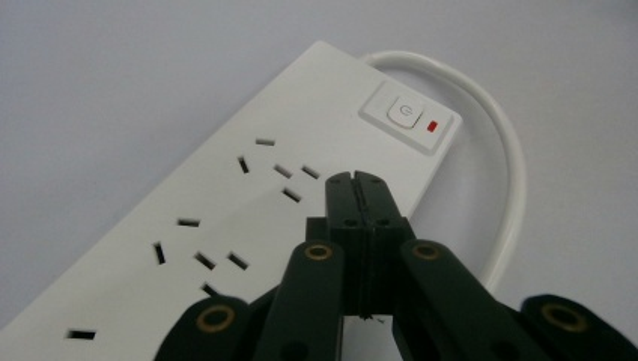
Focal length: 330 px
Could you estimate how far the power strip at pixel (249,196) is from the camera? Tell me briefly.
It's about 0.124 m away.

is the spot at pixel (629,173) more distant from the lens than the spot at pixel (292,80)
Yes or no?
Yes

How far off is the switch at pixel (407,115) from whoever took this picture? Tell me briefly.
I'd say 0.148 m.

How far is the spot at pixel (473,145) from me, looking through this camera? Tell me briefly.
About 0.178 m.

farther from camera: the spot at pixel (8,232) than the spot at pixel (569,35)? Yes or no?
No

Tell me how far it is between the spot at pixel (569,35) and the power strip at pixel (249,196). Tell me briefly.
The distance is about 0.261 m.

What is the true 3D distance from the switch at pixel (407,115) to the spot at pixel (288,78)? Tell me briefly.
My estimate is 0.058 m.

